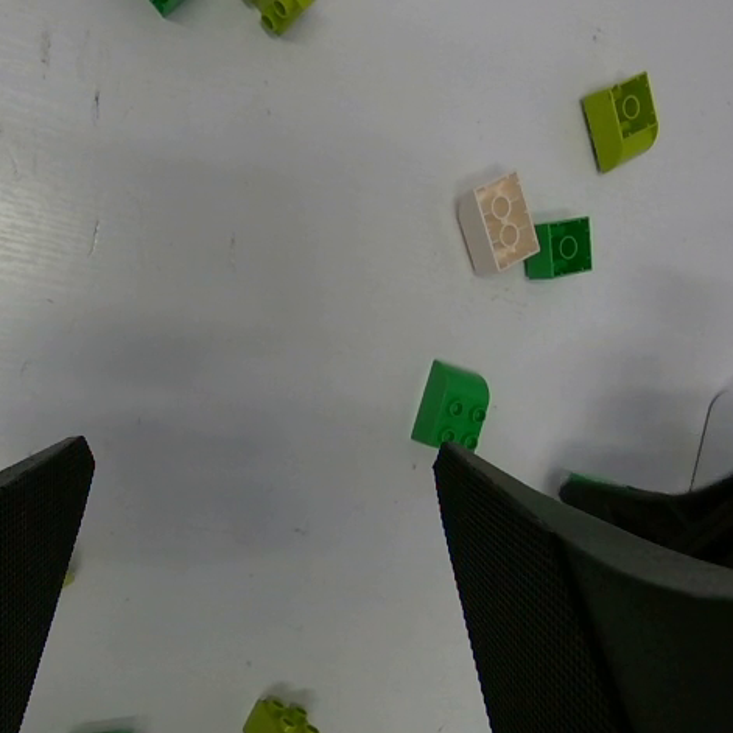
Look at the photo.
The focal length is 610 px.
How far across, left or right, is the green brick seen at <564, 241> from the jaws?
Right: 16.5 centimeters

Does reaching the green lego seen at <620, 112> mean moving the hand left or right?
Right

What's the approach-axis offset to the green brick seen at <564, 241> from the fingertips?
20.3 centimeters

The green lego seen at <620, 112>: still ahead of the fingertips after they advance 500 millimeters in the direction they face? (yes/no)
No

